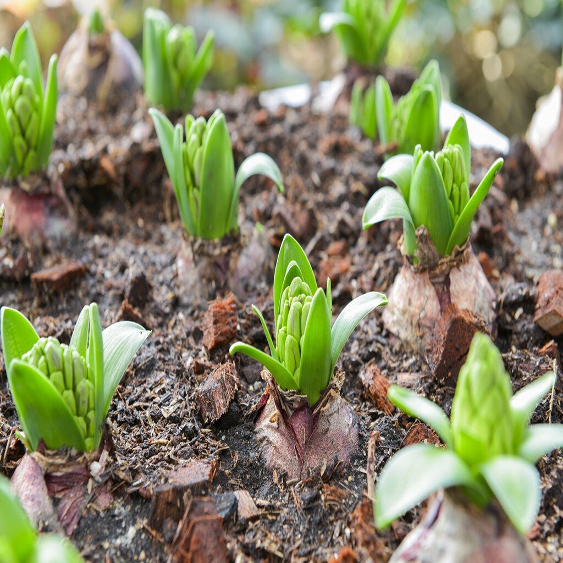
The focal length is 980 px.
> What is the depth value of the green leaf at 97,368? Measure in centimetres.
41.6
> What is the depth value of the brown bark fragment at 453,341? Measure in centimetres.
49.8
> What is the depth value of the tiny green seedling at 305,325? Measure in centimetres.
43.1
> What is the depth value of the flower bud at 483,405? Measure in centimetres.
36.2
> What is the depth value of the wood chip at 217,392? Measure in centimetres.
48.2
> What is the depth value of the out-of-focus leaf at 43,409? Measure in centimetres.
40.7
